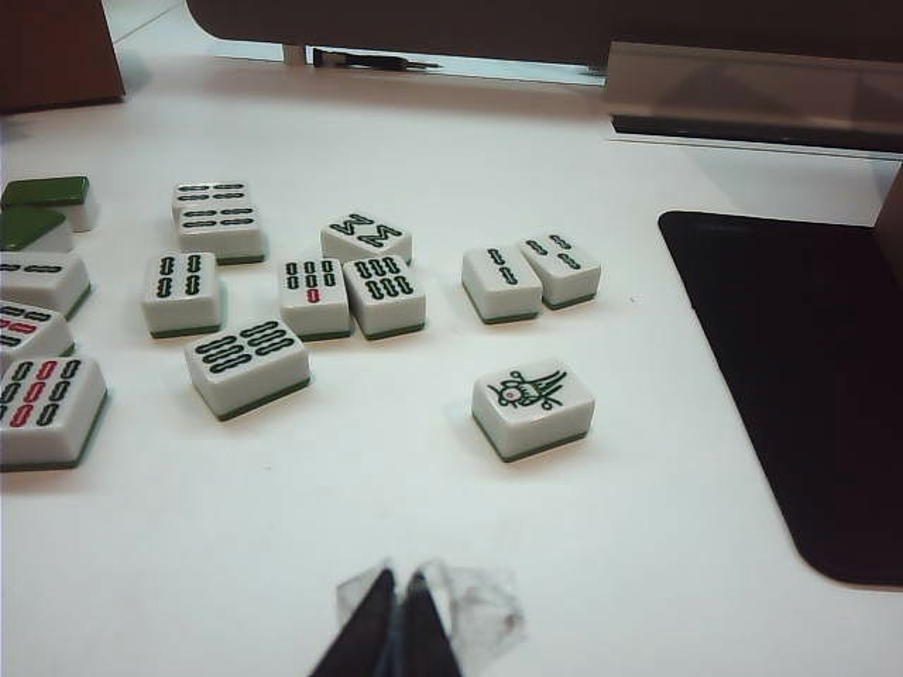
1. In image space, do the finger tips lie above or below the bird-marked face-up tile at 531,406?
below
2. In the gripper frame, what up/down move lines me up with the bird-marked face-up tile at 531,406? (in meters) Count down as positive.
0.072
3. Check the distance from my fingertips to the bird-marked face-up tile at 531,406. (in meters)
0.173
